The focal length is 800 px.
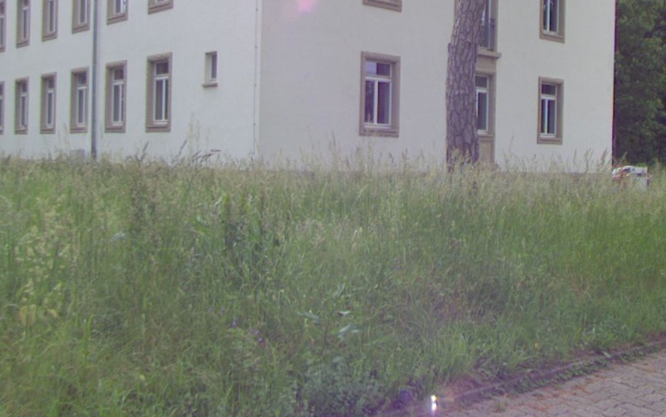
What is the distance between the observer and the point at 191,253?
5405 millimetres

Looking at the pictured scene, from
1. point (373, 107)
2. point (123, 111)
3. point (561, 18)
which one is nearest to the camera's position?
point (373, 107)

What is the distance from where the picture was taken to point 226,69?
68.3 feet

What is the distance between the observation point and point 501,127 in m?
26.0

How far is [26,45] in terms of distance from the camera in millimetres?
31946

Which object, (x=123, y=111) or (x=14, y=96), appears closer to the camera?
(x=123, y=111)

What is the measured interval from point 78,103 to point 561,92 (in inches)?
685

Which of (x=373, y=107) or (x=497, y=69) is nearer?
(x=373, y=107)

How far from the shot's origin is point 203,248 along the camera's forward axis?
4.76m

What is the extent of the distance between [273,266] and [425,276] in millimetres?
1713

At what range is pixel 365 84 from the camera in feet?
71.8

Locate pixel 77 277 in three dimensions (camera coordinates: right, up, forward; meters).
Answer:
(-1.63, -0.42, 5.10)

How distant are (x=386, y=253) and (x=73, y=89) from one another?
25.8m

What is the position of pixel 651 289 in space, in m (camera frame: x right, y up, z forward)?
(2.73, -0.66, 6.88)

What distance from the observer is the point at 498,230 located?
7252mm

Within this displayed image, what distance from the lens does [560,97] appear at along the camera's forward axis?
28.3 metres

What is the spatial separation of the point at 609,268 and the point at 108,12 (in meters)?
22.5

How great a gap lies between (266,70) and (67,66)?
482 inches

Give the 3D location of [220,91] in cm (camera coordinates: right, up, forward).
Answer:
(-299, 300, 2104)

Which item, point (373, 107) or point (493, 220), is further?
point (373, 107)

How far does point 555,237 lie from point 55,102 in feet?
85.1

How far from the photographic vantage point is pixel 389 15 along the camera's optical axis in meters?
22.4

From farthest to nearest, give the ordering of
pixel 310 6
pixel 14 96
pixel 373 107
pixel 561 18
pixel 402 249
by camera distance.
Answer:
pixel 14 96 > pixel 561 18 > pixel 373 107 > pixel 310 6 > pixel 402 249
